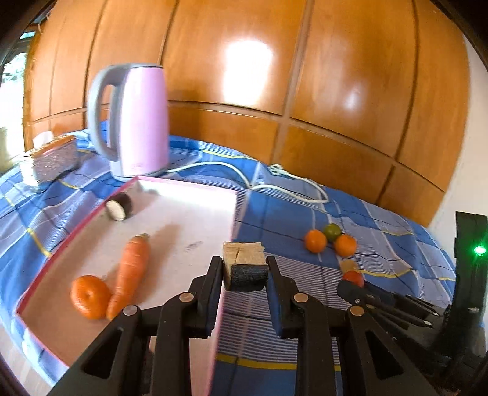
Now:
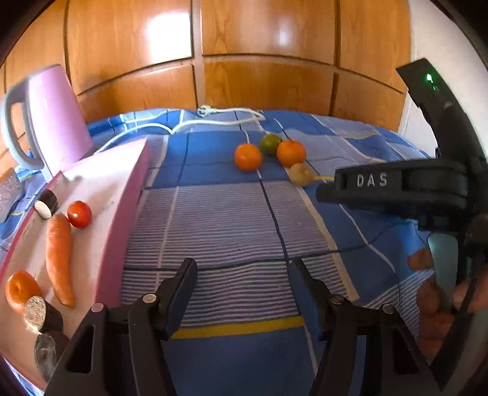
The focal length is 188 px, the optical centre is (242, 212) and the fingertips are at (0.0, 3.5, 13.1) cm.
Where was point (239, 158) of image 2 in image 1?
[309, 241]
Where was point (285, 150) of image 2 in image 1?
[343, 244]
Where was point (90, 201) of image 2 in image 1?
[168, 226]
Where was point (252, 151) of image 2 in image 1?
[320, 238]
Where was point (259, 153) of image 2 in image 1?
[325, 240]
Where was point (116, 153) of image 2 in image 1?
[205, 193]
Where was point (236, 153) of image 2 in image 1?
[308, 236]
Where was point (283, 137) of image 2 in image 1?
[340, 225]
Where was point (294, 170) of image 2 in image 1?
[346, 263]
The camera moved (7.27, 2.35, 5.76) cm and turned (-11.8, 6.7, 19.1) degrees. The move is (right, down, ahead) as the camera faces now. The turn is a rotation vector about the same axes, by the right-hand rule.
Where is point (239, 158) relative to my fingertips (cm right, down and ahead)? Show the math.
Match in image 1: (309, 241)
Lens distortion: too large to triangulate
Depth ≈ 21.6 cm
Right of the camera ≈ -0.4 cm
Down from the camera ≈ -6.4 cm
From the fingertips = (right, down, depth) − fingertips = (-0.4, -6.4, 21.6) − (0.0, 3.5, 13.1) = (-0.4, -9.9, 8.5) cm
Between the fingers? no
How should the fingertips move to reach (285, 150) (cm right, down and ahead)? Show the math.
Match in image 1: (343, 244)
Lens distortion: too large to triangulate
Depth ≈ 22.4 cm
Right of the camera ≈ 5.5 cm
Down from the camera ≈ -7.8 cm
From the fingertips = (right, down, depth) − fingertips = (5.5, -7.8, 22.4) − (0.0, 3.5, 13.1) = (5.5, -11.3, 9.3) cm
Between the fingers? no
